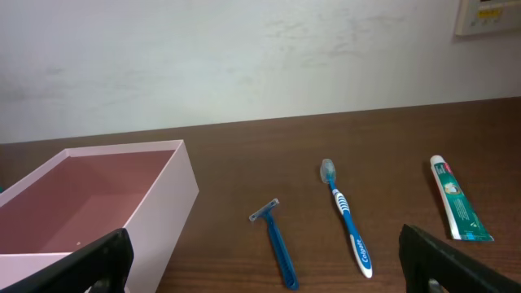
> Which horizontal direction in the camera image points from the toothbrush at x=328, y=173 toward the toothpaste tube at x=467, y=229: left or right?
Right
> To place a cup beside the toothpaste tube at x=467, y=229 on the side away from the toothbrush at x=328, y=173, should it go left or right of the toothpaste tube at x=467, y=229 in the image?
Right
